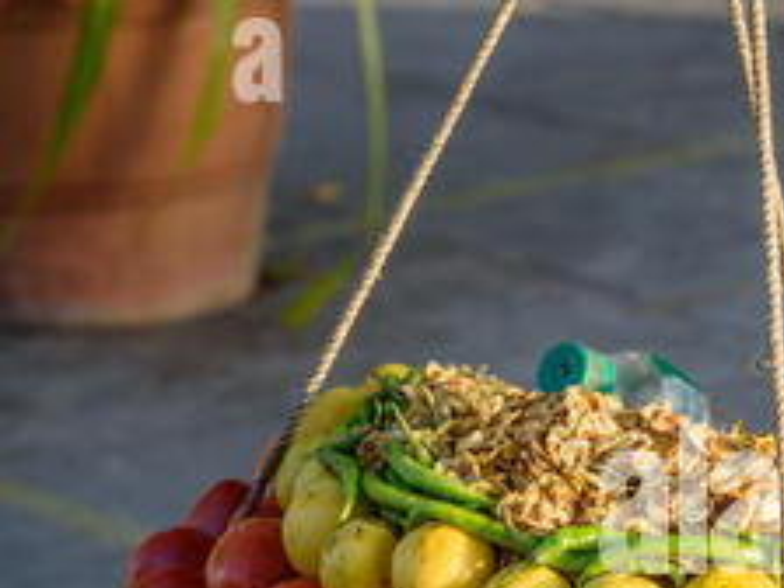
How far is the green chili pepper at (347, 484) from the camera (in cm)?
147.0
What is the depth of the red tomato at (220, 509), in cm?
161.6
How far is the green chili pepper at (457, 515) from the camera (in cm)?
141.8
